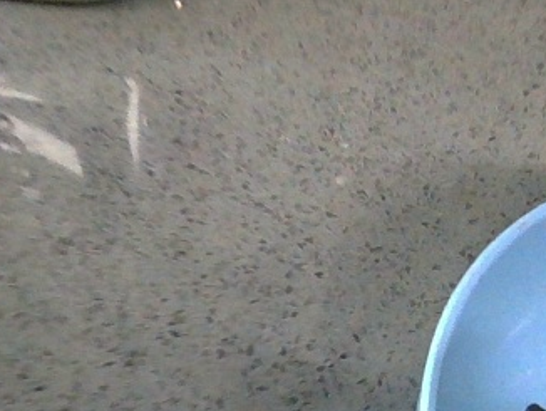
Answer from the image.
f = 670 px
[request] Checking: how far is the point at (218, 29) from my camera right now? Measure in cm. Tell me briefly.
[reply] That's 27.5 cm.
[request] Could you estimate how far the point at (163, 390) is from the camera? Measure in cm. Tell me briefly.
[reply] Close to 18.8 cm.
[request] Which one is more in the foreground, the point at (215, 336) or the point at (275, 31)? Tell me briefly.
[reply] It looks like the point at (215, 336) is nearer.
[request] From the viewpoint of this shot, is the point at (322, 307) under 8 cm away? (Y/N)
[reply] N
